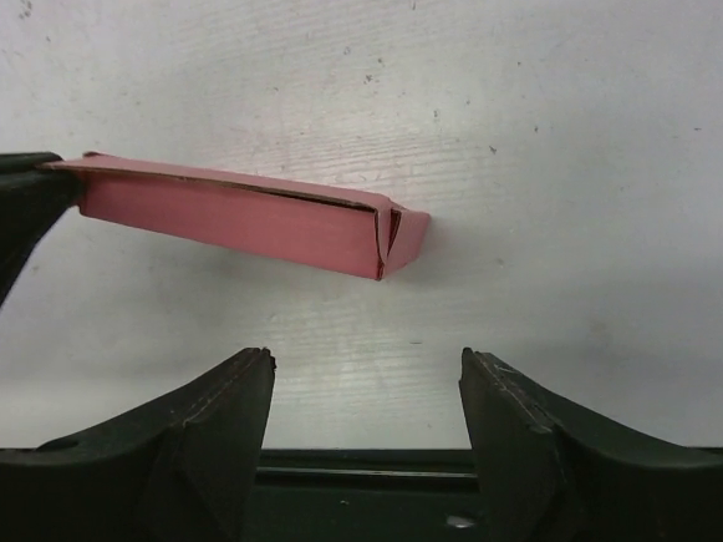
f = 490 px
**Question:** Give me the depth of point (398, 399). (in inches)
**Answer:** About 9.9 in from the camera.

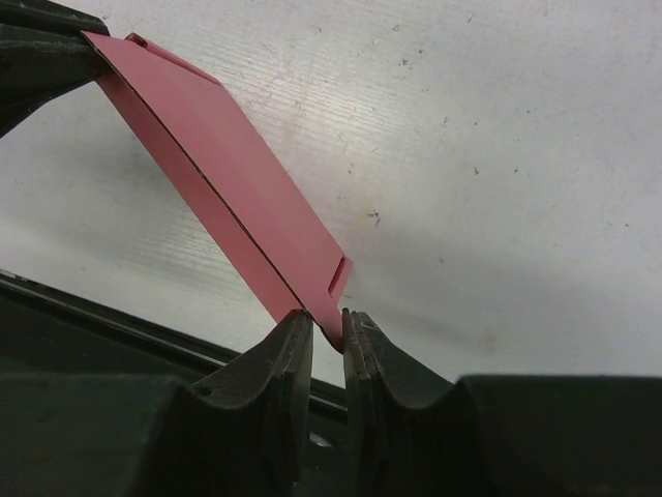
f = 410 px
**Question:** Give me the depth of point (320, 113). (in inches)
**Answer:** About 8.9 in from the camera.

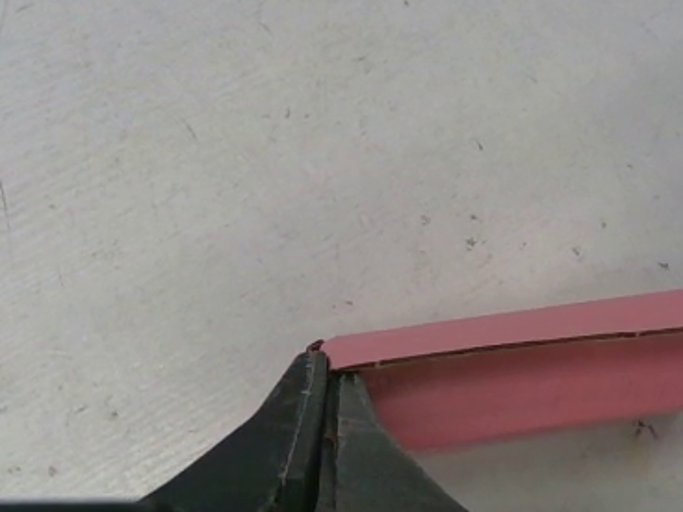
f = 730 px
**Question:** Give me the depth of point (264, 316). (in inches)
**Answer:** About 9.5 in from the camera.

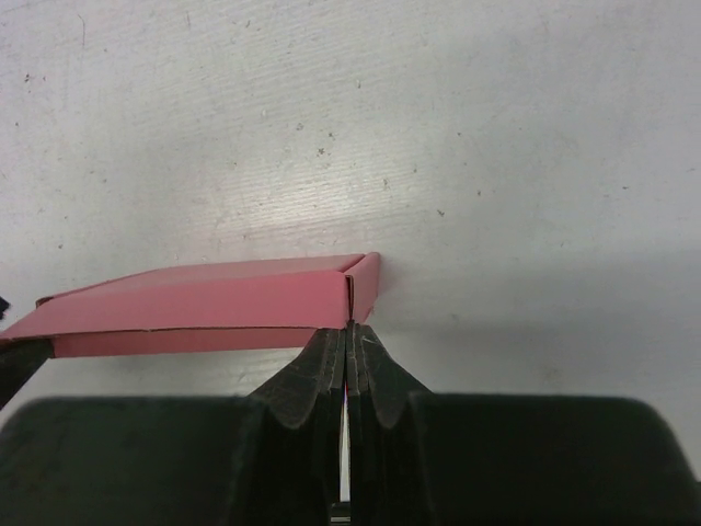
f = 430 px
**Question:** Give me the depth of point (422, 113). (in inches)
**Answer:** About 8.6 in from the camera.

